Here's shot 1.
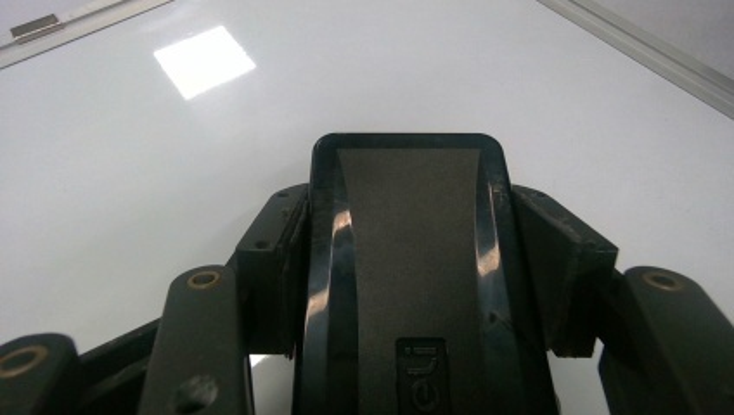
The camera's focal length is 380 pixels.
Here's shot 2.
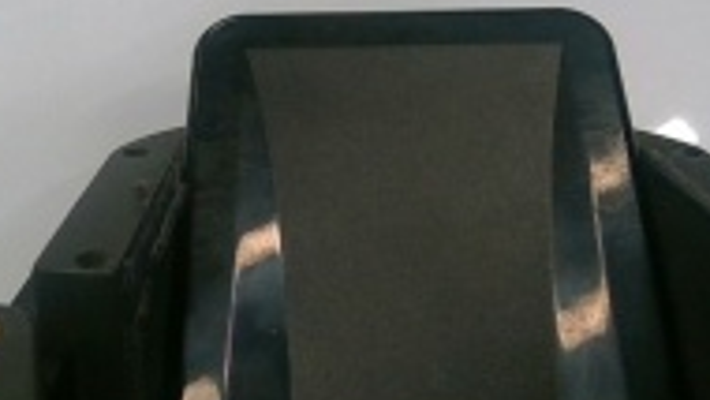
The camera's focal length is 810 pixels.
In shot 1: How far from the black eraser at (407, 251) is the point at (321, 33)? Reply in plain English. distance from the point at (321, 33) to the black eraser at (407, 251) is roughly 13.5 centimeters
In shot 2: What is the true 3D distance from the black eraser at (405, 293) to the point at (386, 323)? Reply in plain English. The 3D distance between the black eraser at (405, 293) and the point at (386, 323) comes to 0.4 centimeters.
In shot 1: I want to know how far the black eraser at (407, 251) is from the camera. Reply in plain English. Seen from the camera, the black eraser at (407, 251) lies at a depth of 8.3 centimeters.
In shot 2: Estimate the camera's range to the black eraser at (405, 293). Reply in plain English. The distance between the lens and the black eraser at (405, 293) is 8.4 centimeters.
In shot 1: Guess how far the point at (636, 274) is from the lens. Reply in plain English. The point at (636, 274) lies at roughly 6.8 centimeters from the camera.
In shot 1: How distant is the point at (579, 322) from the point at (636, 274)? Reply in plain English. The estimated distance from the point at (579, 322) to the point at (636, 274) is 1.4 centimeters.
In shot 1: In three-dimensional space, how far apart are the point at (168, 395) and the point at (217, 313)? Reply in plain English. Measured point to point, the point at (168, 395) and the point at (217, 313) are 1.5 centimeters apart.
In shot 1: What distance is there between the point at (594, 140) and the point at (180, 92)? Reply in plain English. The 3D distance between the point at (594, 140) and the point at (180, 92) comes to 16.8 centimeters.
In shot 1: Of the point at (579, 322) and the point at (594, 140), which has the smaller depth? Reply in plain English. Depth-wise, of the point at (579, 322) and the point at (594, 140), the nearer is the point at (579, 322).
